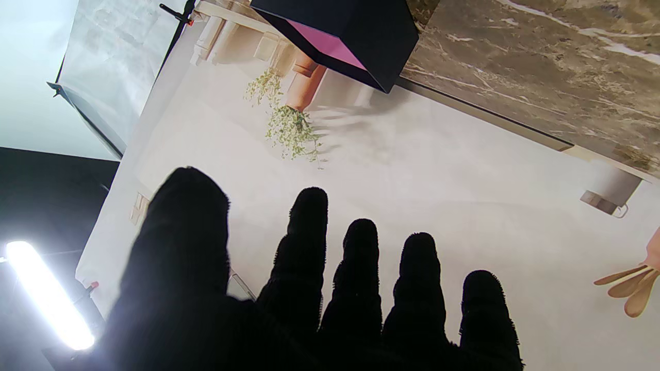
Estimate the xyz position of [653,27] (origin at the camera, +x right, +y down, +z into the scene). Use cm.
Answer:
(19.0, -9.7, 16.1)

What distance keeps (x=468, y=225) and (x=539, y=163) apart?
16.0 cm

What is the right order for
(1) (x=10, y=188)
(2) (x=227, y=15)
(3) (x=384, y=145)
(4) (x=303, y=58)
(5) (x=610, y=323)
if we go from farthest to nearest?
(1) (x=10, y=188) > (2) (x=227, y=15) > (4) (x=303, y=58) > (3) (x=384, y=145) > (5) (x=610, y=323)

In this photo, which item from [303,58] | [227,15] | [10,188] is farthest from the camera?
[10,188]

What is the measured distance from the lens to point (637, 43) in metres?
0.179

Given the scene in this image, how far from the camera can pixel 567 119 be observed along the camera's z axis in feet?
1.103

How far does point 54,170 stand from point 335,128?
332.2cm

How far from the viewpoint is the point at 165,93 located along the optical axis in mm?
1050

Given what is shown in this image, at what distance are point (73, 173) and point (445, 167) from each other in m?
3.587

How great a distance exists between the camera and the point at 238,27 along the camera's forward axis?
2.873 feet

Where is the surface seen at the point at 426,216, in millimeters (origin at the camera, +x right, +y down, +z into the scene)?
(188, 53, 573)

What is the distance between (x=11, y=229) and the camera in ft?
7.624

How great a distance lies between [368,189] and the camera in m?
0.639

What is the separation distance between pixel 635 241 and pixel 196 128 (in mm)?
1074

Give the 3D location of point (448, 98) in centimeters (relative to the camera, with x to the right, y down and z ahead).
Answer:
(22.1, -17.8, 54.4)

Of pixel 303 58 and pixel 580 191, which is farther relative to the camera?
pixel 303 58

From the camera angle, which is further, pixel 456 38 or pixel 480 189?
pixel 480 189

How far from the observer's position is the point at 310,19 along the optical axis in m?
0.247

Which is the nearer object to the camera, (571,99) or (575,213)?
(571,99)

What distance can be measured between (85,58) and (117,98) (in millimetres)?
454

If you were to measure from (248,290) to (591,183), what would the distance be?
0.771m

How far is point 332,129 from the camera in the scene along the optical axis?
68.4cm

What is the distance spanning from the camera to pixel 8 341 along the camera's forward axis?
1.761 m
